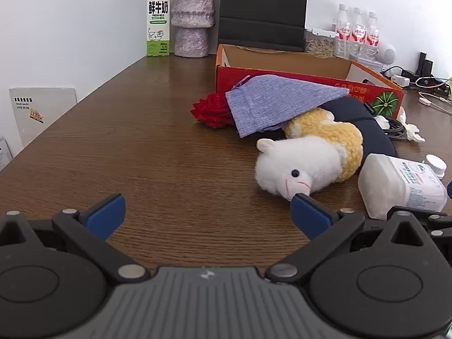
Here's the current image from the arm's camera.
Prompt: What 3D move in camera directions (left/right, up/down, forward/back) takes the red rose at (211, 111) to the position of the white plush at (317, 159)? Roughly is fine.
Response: Right 4 inches, down 2 inches, back 5 inches

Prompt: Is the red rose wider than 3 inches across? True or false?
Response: False

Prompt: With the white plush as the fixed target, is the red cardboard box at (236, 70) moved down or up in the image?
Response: Down

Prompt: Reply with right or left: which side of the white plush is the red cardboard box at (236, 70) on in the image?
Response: Left

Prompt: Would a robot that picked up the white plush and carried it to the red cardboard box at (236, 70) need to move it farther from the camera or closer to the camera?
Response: Farther

